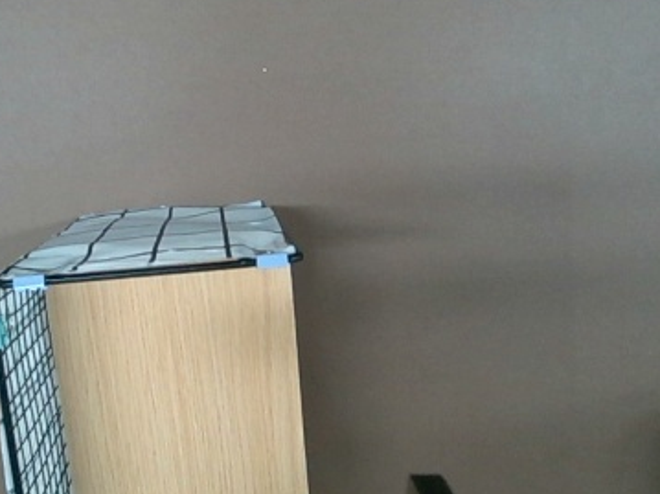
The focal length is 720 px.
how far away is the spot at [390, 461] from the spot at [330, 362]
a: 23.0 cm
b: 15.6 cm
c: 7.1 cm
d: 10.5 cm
d
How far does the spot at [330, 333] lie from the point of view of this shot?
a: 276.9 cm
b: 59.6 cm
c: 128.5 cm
b
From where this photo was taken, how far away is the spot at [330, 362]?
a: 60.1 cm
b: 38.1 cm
a
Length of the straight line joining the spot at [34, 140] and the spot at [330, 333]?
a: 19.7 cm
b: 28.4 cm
b
